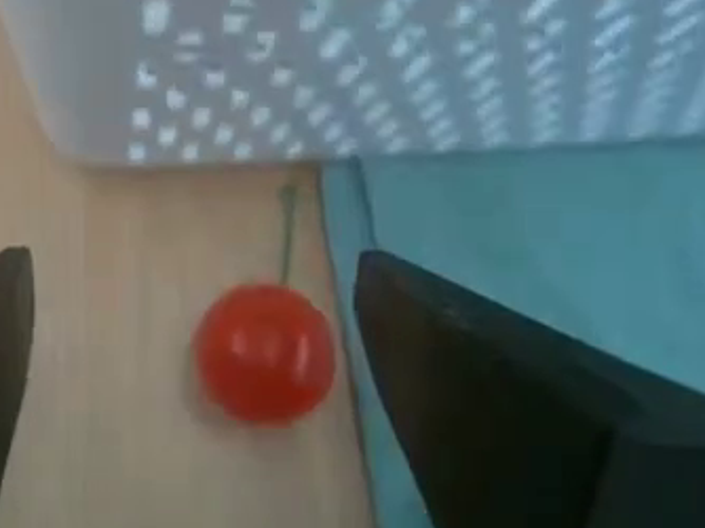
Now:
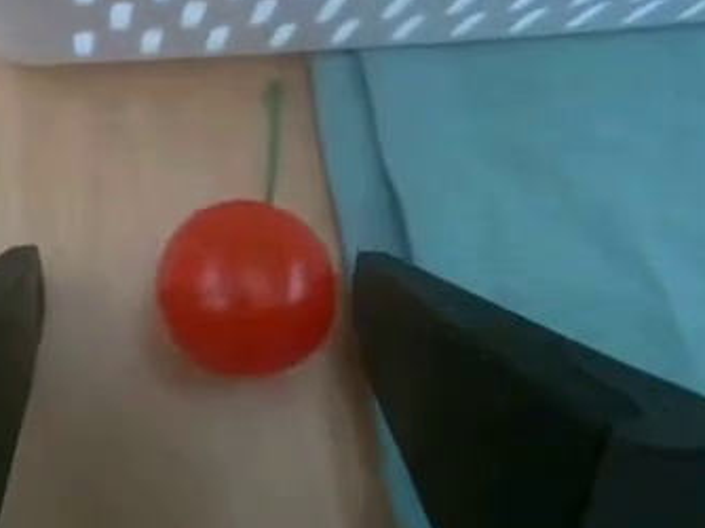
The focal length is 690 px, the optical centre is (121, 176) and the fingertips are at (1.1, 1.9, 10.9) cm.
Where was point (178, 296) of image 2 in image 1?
[211, 355]
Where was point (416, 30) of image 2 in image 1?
[405, 148]
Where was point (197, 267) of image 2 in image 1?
[226, 335]
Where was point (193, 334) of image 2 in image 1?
[221, 390]
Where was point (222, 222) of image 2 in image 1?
[247, 301]
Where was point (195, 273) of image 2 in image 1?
[225, 340]
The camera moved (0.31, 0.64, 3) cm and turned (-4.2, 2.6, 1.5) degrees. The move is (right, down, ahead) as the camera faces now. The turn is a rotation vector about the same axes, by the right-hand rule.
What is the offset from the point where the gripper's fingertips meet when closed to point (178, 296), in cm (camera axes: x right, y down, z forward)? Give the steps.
Same point in image 1: (211, 355)
Lens distortion: small
Corrected for the turn = (211, 355) rotated by (4.2, -2.6, -1.5) degrees = (182, 299)
Shift in x = 182 − 178 = 4 px, too small to triangulate
Depth by eye ≈ 9.9 cm
Right of the camera = (x − centre x) × depth / focal length = (178 − 121) × 9.9 / 690 = 0.8 cm
Down from the camera = (y − centre y) × depth / focal length = (296 − 176) × 9.9 / 690 = 1.7 cm
Offset = (right, down, depth) − fingertips = (0.8, 1.7, 9.9) − (1.1, 1.9, 10.9) = (-0.3, -0.2, -1.0) cm
Between the fingers? yes
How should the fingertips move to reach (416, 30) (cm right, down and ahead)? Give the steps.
Same point in image 1: (405, 148)
Lens distortion: small
Corrected for the turn = (405, 148) rotated by (4.2, -2.6, -1.5) degrees = (369, 91)
Shift in y = 91 − 30 = 61 px
Pixels from centre = 91 − 176 = -85 px
Depth = (focal length × move down − pixels from centre × move ahead) / shift = (690 × 0.64 − (-85) × 3) / 61 = (441.6 − (-255)) / 61 = 696.6 / 61 = 11.4 cm
Right of the camera = (x − centre x) × depth / focal length = (416 − 121) × 11.4 / 690 = 4.9 cm
Down from the camera = (y − centre y) × depth / focal length = (30 − 176) × 11.4 / 690 = -2.4 cm
Offset = (right, down, depth) − fingertips = (4.9, -2.4, 11.4) − (1.1, 1.9, 10.9) = (3.8, -4.3, 0.5) cm
Between the fingers? no
